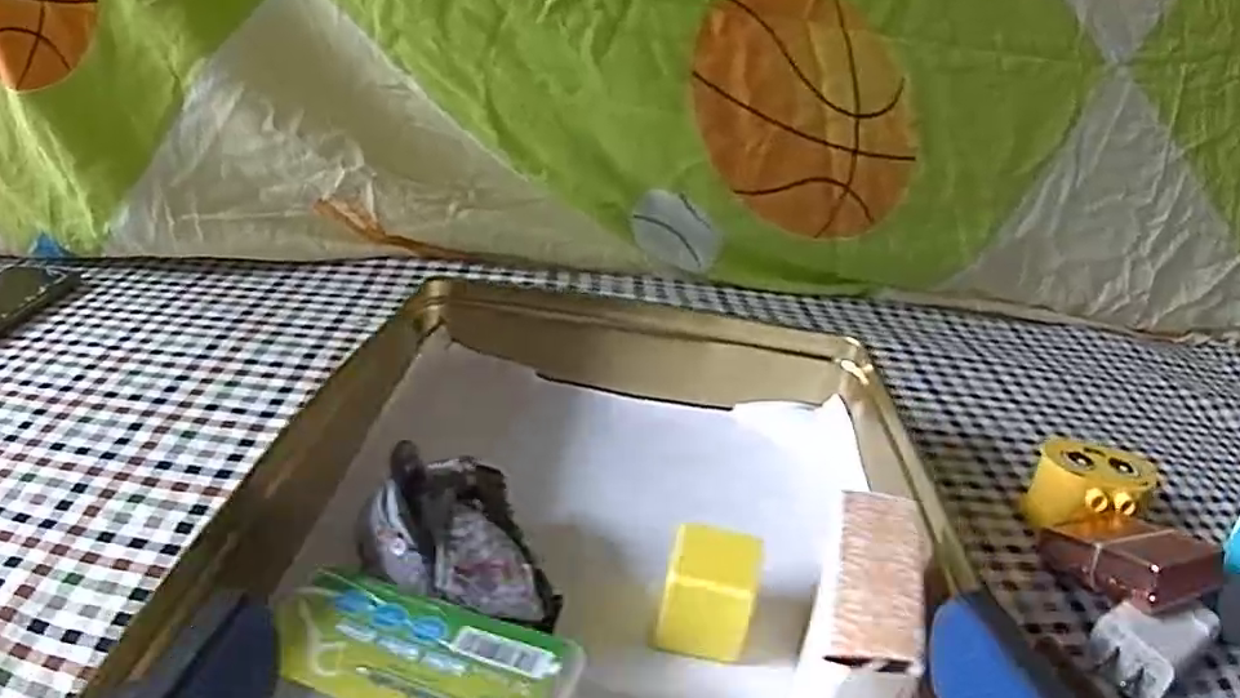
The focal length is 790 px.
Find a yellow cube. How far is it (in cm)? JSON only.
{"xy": [709, 588], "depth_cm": 20.9}
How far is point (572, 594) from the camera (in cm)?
23.9
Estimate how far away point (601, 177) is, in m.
0.48
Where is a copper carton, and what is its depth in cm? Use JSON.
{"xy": [863, 623], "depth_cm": 17.7}
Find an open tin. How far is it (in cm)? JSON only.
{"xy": [420, 318], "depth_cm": 33.7}
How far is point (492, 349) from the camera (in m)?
0.36
